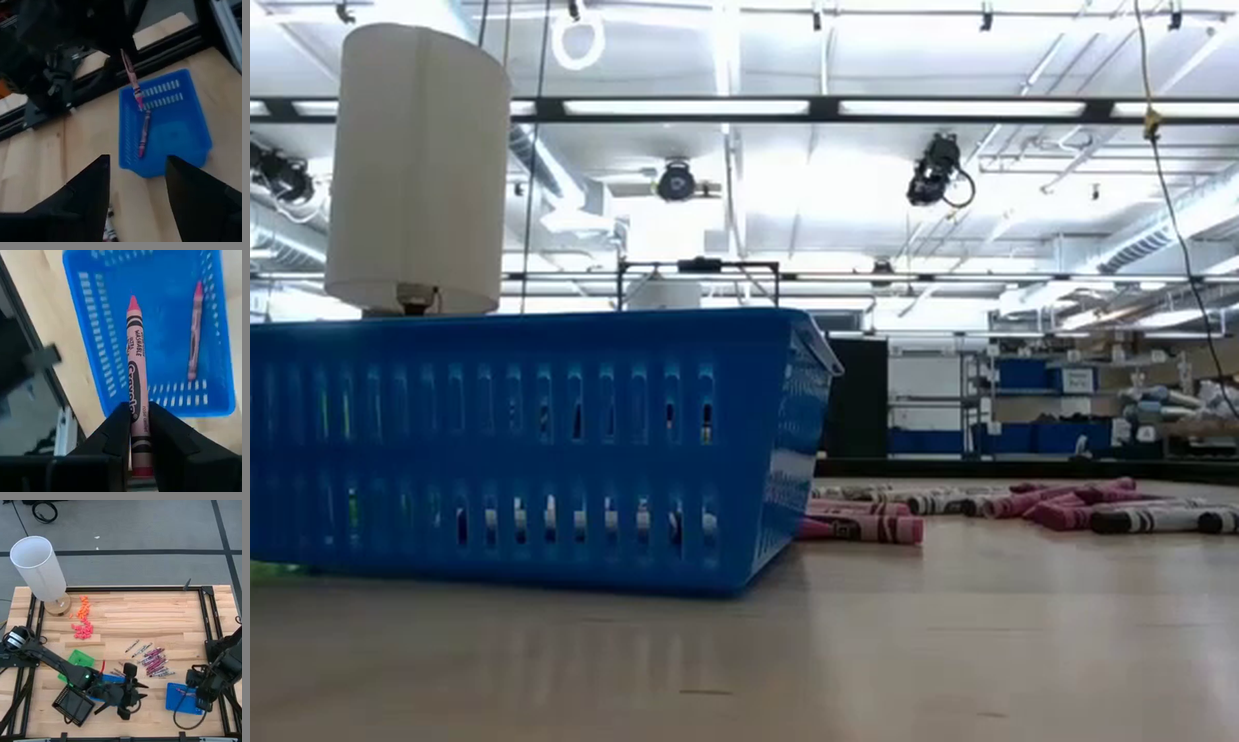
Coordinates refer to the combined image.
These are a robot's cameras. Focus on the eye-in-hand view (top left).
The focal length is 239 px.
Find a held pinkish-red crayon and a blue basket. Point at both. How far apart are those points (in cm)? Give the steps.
Held pinkish-red crayon: at (130, 72), depth ~ 31.7 cm
Blue basket: at (165, 124), depth ~ 38.3 cm
Offset in the image plane ~ 9.0 cm
Depth offset = 38.3 - 31.7 = 6.6 cm
Total distance = sqrt(offset in the image plane**2 + depth offset**2) = sqrt(9.0**2 + 6.6**2) = 11.2 cm
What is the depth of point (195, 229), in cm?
7.7
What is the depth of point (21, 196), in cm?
41.4
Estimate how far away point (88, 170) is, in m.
0.085
